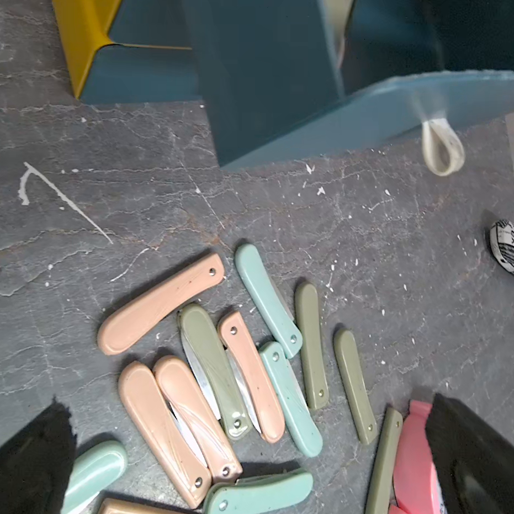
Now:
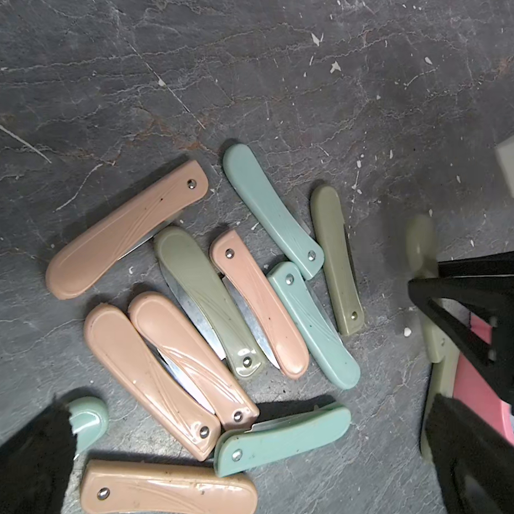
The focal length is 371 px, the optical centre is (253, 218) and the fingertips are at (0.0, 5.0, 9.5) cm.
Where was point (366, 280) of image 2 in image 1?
[332, 363]
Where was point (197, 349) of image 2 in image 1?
[202, 408]
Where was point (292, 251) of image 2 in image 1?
[279, 333]
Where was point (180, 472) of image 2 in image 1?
out of view
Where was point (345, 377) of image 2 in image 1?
[311, 446]
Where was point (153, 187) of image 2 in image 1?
[184, 271]
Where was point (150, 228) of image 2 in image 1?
[178, 304]
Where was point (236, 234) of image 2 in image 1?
[239, 315]
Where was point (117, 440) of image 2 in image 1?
[128, 483]
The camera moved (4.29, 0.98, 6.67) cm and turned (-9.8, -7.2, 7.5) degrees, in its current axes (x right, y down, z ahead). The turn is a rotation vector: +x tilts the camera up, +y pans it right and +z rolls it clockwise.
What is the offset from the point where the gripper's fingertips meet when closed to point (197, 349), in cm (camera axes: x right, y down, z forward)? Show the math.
In image 1: (202, 408)
Lens distortion: small
With the camera's turn undone = (202, 408) rotated by (9.8, 7.2, -7.5) degrees = (270, 335)
Disparity in x = 270 - 197 = 73 px
Pixels from centre = 270 - 253 = 17 px
Depth = (focal length × move right - pixels from centre × move ahead) / disparity = (371 × 4.29 - 17 × 6.67) / 73 = (1591.59 - 113.39) / 73 = 1478.2 / 73 = 20.2 cm
Right of the camera ≈ -3.1 cm
Down from the camera ≈ 6.7 cm
From the fingertips = (right, down, depth) - fingertips = (-3.1, 6.7, 20.2) - (0.0, 5.0, 9.5) = (-3.1, 1.7, 10.7) cm
If I closed now, would that point be between the fingertips? no
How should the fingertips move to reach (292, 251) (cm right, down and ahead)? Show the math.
In image 1: (279, 333)
Lens distortion: small
With the camera's turn undone = (279, 333) rotated by (9.8, 7.2, -7.5) degrees = (335, 261)
Disparity in x = 335 - 292 = 43 px
Pixels from centre = 335 - 253 = 82 px
Depth = (focal length × move right - pixels from centre × move ahead) / disparity = (371 × 4.29 - 82 × 6.67) / 43 = (1591.59 - 546.94) / 43 = 1044.65 / 43 = 24.3 cm
Right of the camera ≈ 2.5 cm
Down from the camera ≈ 2.0 cm
From the fingertips = (right, down, depth) - fingertips = (2.5, 2.0, 24.3) - (0.0, 5.0, 9.5) = (2.5, -3.0, 14.8) cm
If I closed now, would that point be between the fingertips? no
